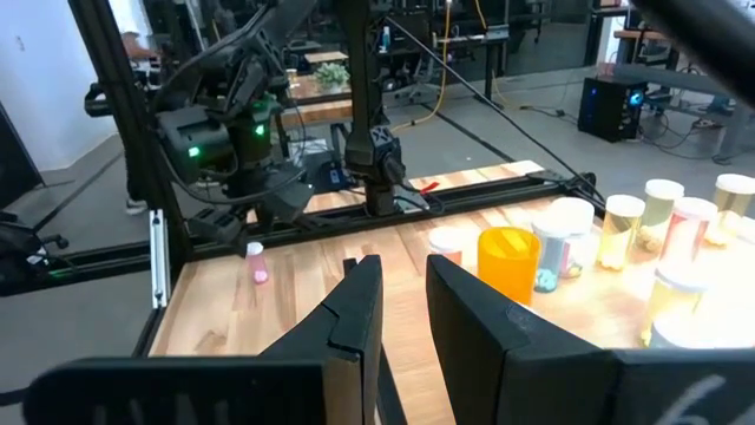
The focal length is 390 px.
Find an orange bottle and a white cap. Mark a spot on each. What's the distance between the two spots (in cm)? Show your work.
Orange bottle: pixel (507, 243), depth ≈ 26.8 cm
White cap: pixel (664, 189), depth ≈ 32.3 cm
Gap in the image plane ≈ 15.9 cm
Depth gap = 32.3 − 26.8 = 5.5 cm
Straight-line distance = √(gap in the image plane² + depth gap²) = √(15.9² + 5.5²) = 16.8 cm
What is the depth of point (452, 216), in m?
0.724
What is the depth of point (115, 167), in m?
3.871
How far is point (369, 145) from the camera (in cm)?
62.8
